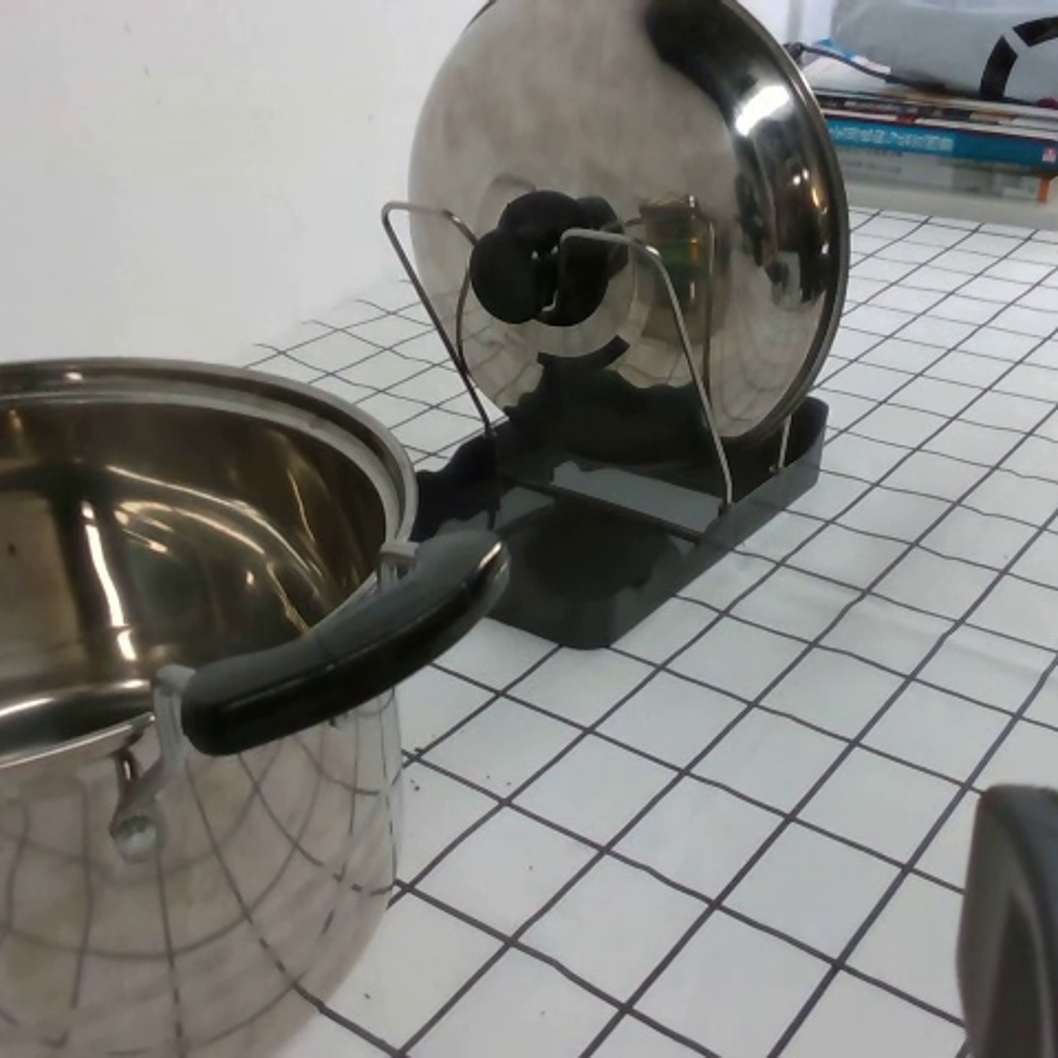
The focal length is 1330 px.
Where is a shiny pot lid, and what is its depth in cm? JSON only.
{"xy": [671, 126], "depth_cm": 49.7}
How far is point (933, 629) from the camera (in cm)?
54.0
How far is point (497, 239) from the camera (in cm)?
51.3
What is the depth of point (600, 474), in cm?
58.2
